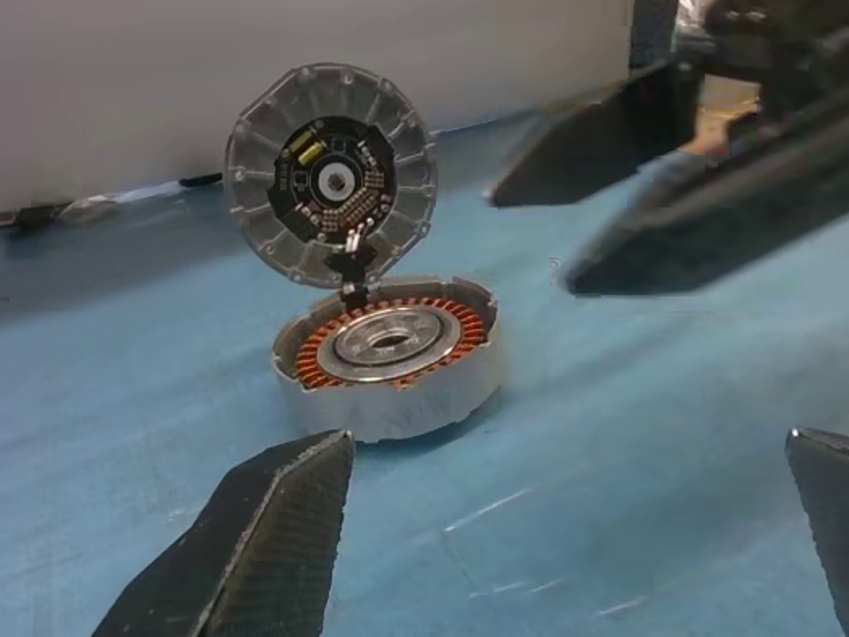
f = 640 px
The lid located at column 329, row 169 has a width of 83 mm.
